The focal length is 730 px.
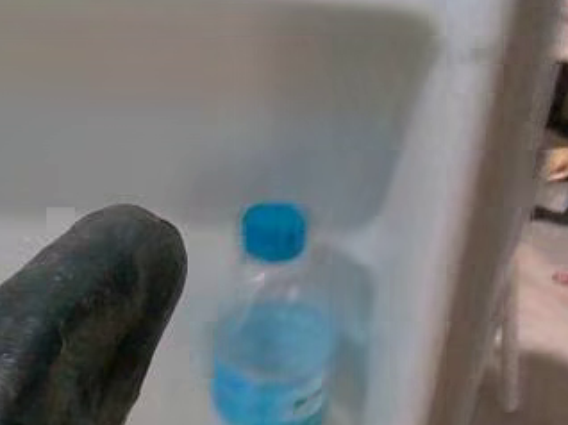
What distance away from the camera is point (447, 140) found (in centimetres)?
22.7

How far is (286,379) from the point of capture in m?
0.323

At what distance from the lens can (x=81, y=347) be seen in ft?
0.238

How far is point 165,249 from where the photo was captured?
0.321 feet

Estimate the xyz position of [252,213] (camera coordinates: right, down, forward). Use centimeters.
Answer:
(-1.3, 0.0, 30.2)

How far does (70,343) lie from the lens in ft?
0.233

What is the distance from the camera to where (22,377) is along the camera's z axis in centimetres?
6.4

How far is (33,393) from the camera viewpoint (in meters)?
0.064

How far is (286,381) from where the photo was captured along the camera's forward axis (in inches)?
12.71

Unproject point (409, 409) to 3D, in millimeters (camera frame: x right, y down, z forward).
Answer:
(50, 78, 279)

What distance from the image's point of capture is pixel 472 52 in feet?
0.690

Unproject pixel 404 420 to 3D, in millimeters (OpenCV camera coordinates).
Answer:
(48, 83, 283)

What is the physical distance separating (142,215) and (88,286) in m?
0.019
